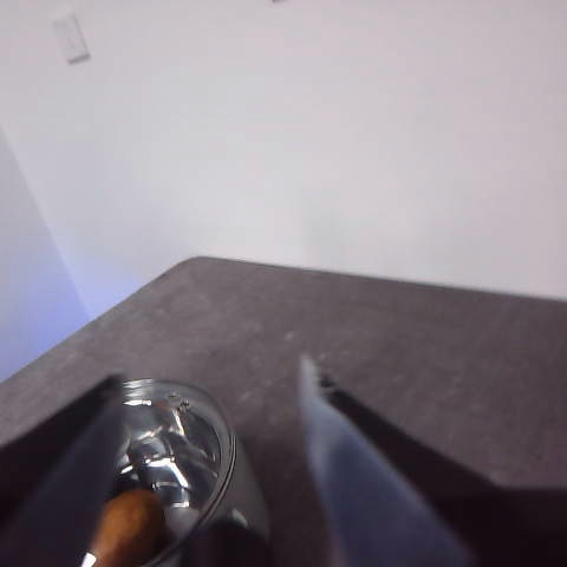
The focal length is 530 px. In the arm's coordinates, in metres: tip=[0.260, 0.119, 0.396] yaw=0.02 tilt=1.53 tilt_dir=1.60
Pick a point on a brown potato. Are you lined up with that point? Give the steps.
Brown potato: at (126, 525)
Spot straight below the gripper: below the picture
Offset right in the picture ≈ -0.136 m
Offset up in the picture ≈ 0.231 m
Picture right, in the arm's axes = (cos(yaw), sin(yaw)) = (cos(0.02), sin(0.02)) = (1.000, 0.020)
Picture up, in the arm's axes = (-sin(yaw), cos(yaw)) = (-0.020, 1.000)
Move = offset right × picture right + offset up × picture up = -0.136 × (1.000, 0.020) + 0.231 × (-0.020, 1.000) = (-0.141, 0.228) m
Target = tip + move = (0.260, 0.119) + (-0.141, 0.228) = (0.119, 0.347) m
Length of the move = √((-0.141)² + 0.228²) = 0.268 m
Lined up (within 0.02 m)? 0.268 ≥ 0.02, so no
